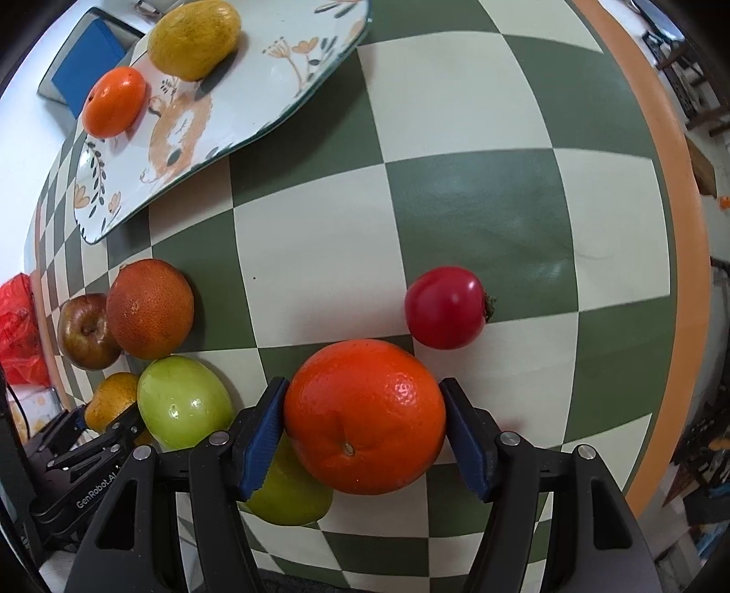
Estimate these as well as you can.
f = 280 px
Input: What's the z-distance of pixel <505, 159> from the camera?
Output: Approximately 9.7 centimeters.
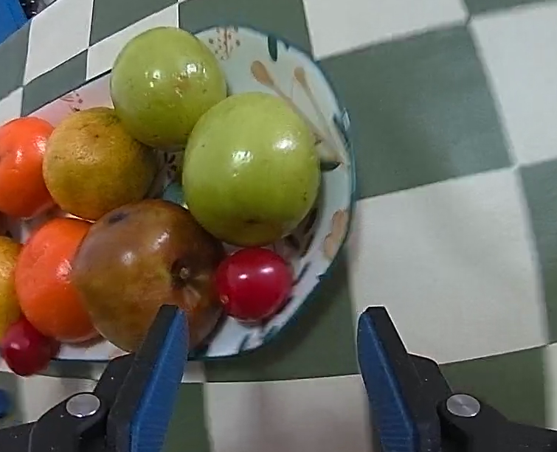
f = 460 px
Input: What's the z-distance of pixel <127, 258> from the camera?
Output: Approximately 15.4 centimeters.
